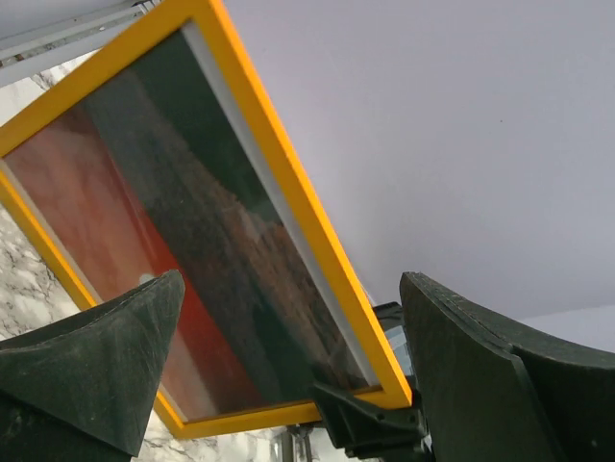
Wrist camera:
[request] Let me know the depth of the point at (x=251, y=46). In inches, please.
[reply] Approx. 31.0 inches
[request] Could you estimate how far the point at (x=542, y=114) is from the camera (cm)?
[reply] Approx. 73.0 centimetres
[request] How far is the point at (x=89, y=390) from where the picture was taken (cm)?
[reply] Approx. 8.5 centimetres
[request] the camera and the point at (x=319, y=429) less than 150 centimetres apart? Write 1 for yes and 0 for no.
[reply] 1
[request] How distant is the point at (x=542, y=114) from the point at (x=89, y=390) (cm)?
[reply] Approx. 86.4 centimetres
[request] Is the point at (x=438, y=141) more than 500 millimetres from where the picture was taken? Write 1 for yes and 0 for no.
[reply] 1
